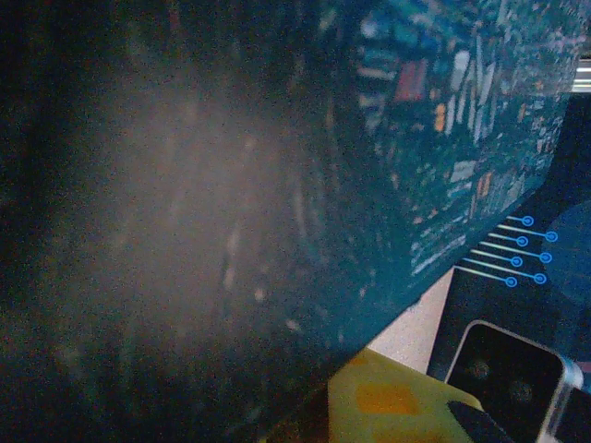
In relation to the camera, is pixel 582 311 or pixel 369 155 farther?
pixel 582 311

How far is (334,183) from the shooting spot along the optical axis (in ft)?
0.158

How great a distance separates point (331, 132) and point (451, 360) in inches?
28.67

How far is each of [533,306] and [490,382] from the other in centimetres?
55.3

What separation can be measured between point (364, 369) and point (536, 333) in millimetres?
677

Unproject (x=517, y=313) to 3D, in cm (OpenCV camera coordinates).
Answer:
(38.4, 16.0, 61.5)

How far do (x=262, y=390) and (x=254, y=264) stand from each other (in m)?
0.018

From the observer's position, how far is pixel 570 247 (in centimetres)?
58.7

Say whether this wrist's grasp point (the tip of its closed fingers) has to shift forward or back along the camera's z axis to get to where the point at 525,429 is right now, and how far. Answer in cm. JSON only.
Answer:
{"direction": "forward", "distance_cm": 5.1}

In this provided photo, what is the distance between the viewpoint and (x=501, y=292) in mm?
630

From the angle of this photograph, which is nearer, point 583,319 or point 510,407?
point 510,407

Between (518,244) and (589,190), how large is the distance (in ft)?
0.442

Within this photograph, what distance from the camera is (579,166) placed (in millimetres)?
591

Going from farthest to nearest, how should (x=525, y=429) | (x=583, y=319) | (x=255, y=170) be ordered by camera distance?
(x=583, y=319) > (x=525, y=429) > (x=255, y=170)

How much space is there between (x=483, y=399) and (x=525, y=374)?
0.021m

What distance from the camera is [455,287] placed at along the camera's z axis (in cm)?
66.8

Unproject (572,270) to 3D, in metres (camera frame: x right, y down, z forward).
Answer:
(0.455, 0.082, 0.582)

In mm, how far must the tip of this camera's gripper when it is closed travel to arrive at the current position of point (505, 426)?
115

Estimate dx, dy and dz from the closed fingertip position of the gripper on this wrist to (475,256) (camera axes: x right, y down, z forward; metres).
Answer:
(0.329, 0.030, 0.564)

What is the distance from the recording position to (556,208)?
602mm

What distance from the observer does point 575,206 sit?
1.933 feet

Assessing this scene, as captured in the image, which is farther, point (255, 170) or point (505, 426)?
point (505, 426)

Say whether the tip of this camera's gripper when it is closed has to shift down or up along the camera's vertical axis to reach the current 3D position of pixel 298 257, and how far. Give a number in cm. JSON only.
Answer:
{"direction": "up", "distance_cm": 2.9}

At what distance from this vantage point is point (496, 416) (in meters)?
0.152

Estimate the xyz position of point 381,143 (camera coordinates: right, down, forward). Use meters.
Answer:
(0.013, -0.012, 0.054)

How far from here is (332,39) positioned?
0.043 m

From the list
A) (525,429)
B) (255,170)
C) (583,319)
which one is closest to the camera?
(255,170)
